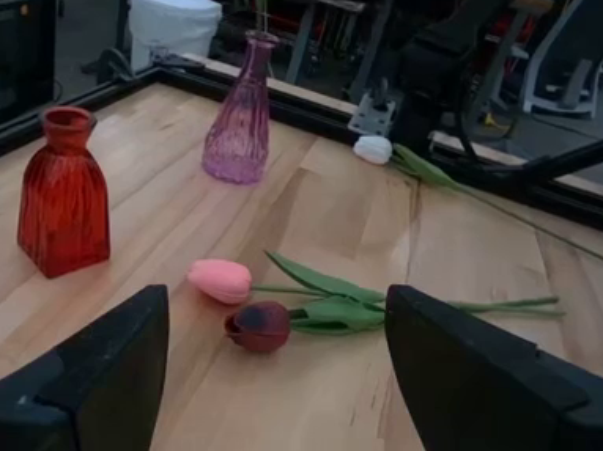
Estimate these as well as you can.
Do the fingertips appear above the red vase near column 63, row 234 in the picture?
No
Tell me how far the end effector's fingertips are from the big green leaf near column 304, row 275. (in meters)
0.310 m
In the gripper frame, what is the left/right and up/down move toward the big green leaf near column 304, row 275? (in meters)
Right: 0.044 m, down: 0.127 m
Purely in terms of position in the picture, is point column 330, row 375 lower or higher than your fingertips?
Lower
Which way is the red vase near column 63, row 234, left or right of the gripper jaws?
Left
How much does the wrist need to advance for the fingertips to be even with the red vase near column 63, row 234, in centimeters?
22.4 cm
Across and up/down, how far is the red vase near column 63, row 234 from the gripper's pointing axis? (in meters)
Left: 0.128 m, down: 0.070 m
